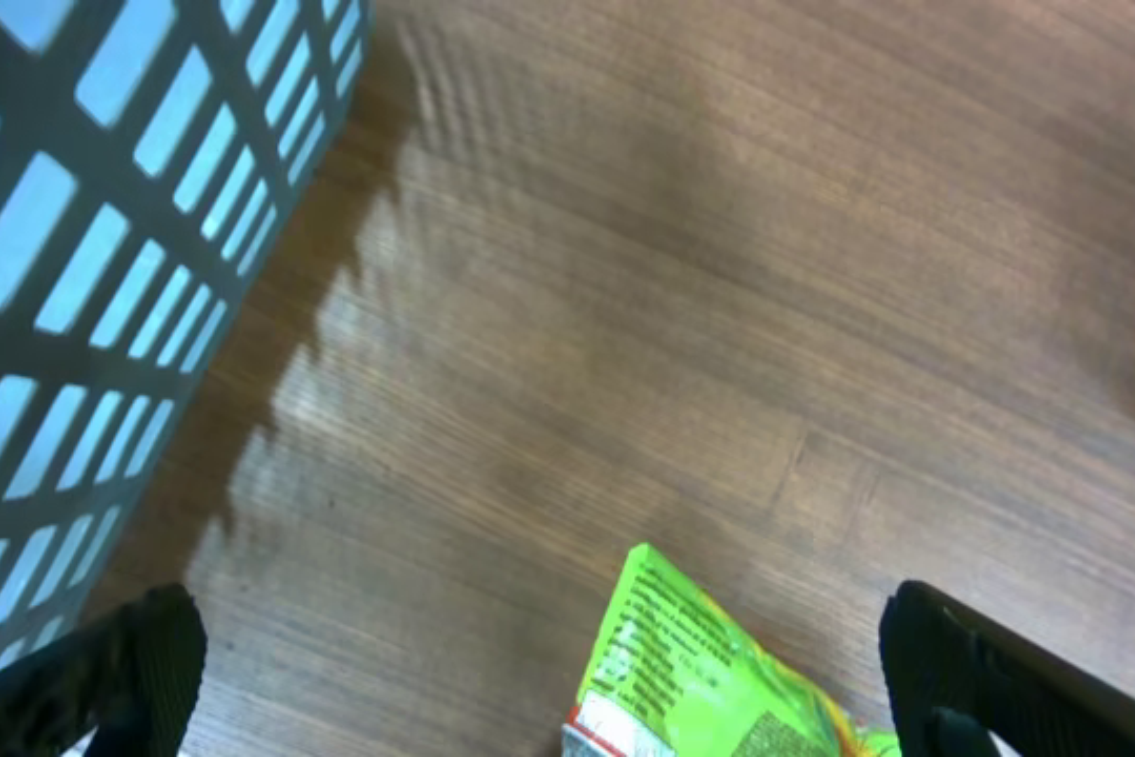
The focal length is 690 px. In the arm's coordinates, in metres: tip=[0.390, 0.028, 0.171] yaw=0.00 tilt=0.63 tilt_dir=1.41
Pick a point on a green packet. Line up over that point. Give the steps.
Green packet: pixel (686, 692)
Where the gripper would land: (490, 536)
Gap right in the picture ≈ 0.072 m
Gap up in the picture ≈ -0.055 m
Picture right, in the arm's axes = (cos(yaw), sin(yaw)) = (cos(0.00), sin(0.00)) = (1.000, 0.000)
Picture up, in the arm's axes = (-sin(yaw), cos(yaw)) = (0.000, 1.000)
Move = gap right · picture right + gap up · picture up = 0.072 · (1.000, 0.000) + (-0.055) · (0.000, 1.000) = (0.072, -0.055) m
Target = tip + move = (0.390, 0.028) + (0.072, -0.055) = (0.462, -0.027) m
Distance to move = √(0.072² + (-0.055)²) = 0.091 m
Lined up before moving (within 0.02 m)? 0.091 ≥ 0.02, so no
